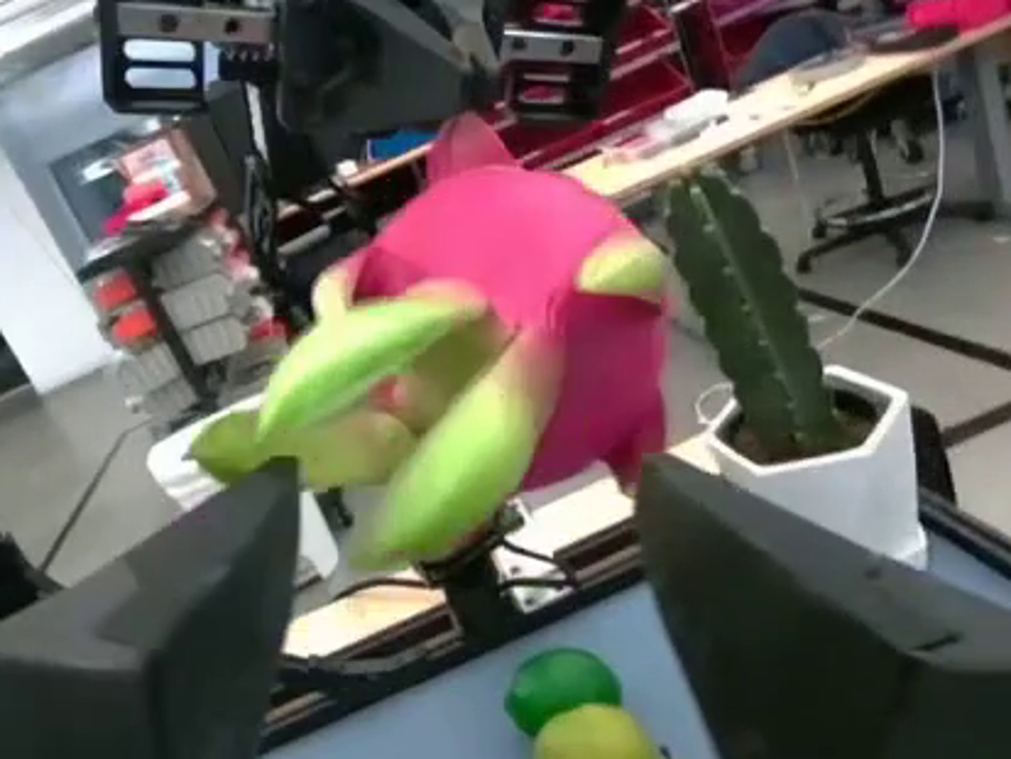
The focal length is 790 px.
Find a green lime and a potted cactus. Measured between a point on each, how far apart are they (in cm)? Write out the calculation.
Green lime: at (564, 679), depth: about 58.4 cm
Potted cactus: at (809, 434), depth: about 58.2 cm
Difference in the image plane: about 25.6 cm
Depth difference = 58.4 - 58.2 = 0.2 cm
Distance = sqrt(difference in the image plane^2 + depth difference^2) = sqrt(25.6^2 + 0.2^2) = 25.6 cm
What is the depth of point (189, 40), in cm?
24.8
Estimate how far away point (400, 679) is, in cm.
72.8
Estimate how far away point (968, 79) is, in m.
2.78
